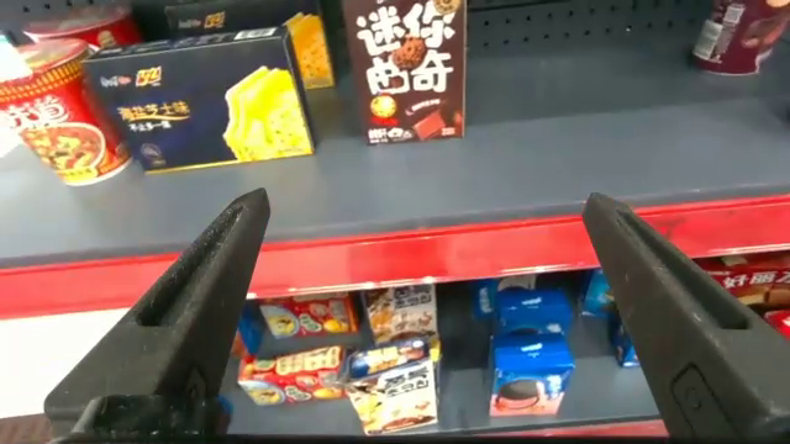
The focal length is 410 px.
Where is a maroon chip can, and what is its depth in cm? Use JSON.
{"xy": [744, 25], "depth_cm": 38.0}
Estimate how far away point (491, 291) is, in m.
0.626
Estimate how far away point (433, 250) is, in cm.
28.8
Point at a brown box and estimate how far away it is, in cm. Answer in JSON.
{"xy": [407, 32], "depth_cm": 29.8}
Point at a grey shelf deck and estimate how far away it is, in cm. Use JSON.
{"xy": [596, 119], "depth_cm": 37.5}
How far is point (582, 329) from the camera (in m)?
0.668
